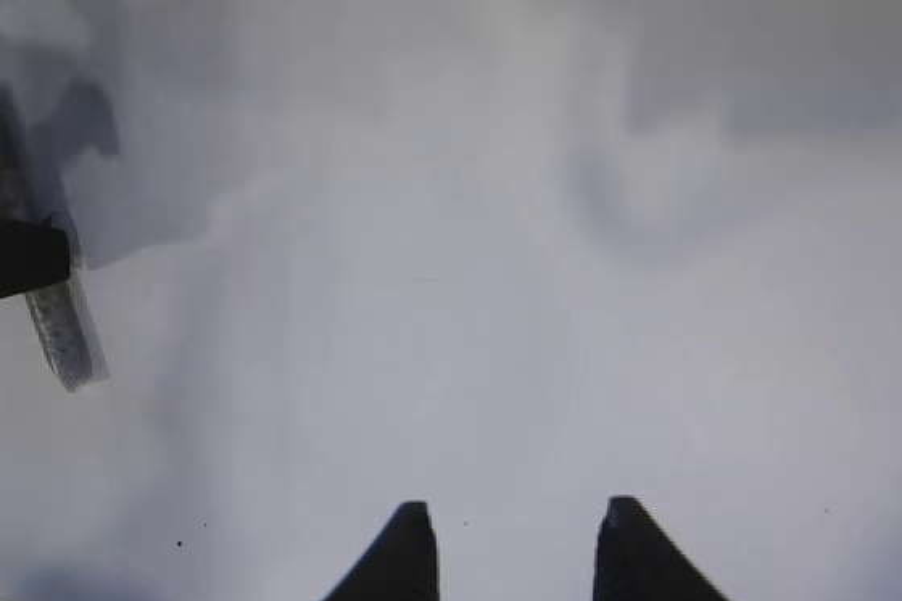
The sideways correction needed to align the end effector with the glue tube at (63, 331) is 0.192 m left.
The approach depth from the fingertips to the glue tube at (63, 331) is about 0.229 m.
